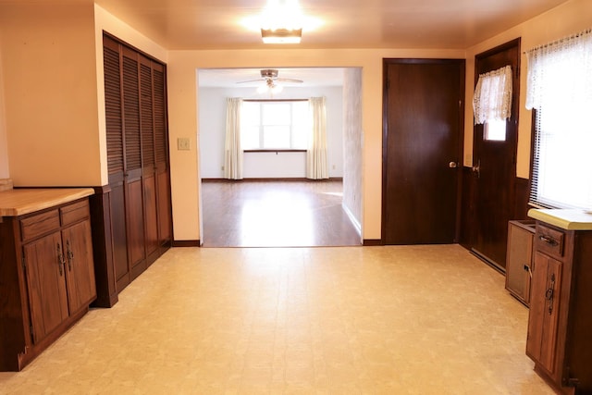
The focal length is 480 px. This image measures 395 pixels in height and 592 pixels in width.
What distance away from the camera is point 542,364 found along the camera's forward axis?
246cm

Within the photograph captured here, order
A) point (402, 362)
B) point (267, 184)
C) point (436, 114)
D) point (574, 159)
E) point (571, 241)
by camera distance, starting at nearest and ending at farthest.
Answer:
1. point (571, 241)
2. point (402, 362)
3. point (574, 159)
4. point (436, 114)
5. point (267, 184)

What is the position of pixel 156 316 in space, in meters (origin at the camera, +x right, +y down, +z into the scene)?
(-0.98, 0.84, 3.41)

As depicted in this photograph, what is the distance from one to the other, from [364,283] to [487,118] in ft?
6.60

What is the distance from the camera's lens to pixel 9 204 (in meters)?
2.67

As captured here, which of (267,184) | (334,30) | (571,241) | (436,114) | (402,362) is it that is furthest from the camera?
(267,184)

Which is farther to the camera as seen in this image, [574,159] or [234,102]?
[234,102]

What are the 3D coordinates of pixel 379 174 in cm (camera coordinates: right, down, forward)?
(94, -26, 546)

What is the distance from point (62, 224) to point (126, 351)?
0.89 meters

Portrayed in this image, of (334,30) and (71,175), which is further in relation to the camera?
(334,30)

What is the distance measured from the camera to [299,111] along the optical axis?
483 inches

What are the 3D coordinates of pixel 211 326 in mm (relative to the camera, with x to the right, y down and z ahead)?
(-567, 862, 3248)

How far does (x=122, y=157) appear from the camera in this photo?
3977 mm

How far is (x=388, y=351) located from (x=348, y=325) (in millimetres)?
437

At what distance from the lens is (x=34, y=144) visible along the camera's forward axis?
11.3ft

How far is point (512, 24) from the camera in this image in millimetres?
4102

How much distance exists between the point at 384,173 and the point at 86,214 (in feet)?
10.6

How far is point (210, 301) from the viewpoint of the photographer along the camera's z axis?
12.3 ft

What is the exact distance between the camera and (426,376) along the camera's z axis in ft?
8.39

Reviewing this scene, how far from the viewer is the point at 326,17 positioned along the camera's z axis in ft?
12.6

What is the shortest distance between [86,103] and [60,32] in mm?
507

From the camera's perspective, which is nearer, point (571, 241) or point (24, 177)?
point (571, 241)

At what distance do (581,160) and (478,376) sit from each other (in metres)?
1.69
